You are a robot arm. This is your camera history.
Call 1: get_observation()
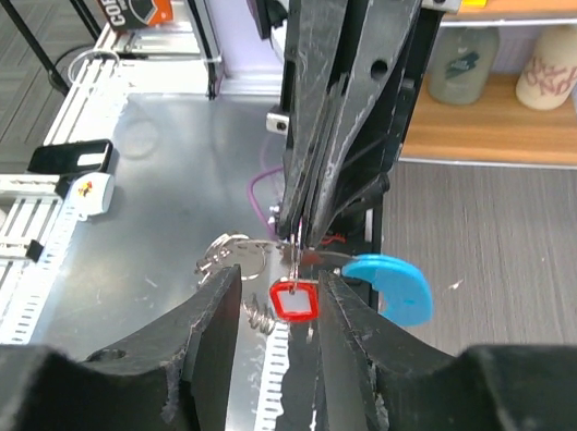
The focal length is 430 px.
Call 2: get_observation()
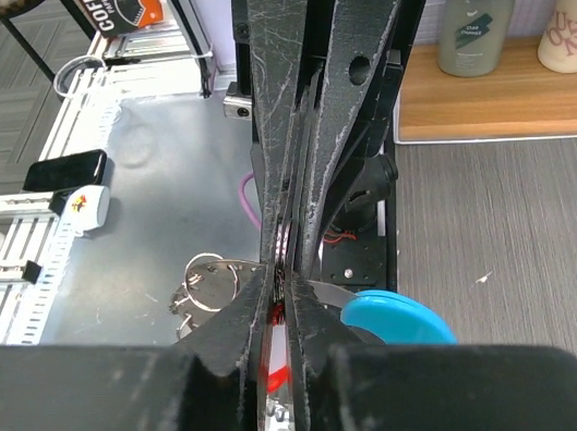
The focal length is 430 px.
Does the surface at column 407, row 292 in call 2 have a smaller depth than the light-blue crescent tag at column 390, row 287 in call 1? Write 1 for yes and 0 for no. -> 0
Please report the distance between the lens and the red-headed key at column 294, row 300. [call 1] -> 19.8 cm
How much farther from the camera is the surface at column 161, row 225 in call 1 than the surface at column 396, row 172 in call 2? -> 18.9 cm
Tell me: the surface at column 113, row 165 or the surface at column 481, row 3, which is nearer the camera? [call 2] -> the surface at column 481, row 3
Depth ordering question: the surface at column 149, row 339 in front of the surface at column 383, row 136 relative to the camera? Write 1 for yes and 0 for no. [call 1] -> 1
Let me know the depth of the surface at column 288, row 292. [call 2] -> 12.2 cm
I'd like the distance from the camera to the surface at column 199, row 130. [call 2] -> 70.6 cm
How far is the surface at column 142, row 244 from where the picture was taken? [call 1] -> 64.4 cm
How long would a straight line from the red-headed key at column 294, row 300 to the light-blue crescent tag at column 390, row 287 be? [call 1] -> 5.1 cm
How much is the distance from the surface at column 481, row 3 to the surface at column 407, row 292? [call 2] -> 37.3 cm
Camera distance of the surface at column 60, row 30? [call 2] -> 232.1 cm
